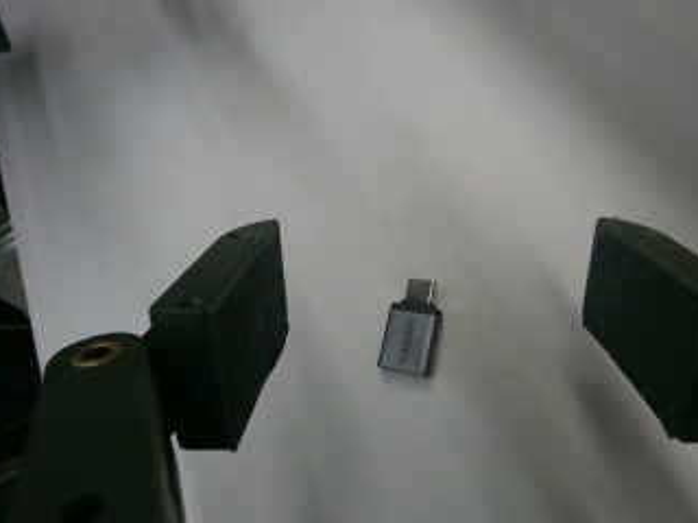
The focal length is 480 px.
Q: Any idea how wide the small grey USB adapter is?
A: About 0.014m.
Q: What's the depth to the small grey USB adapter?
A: About 0.128m.
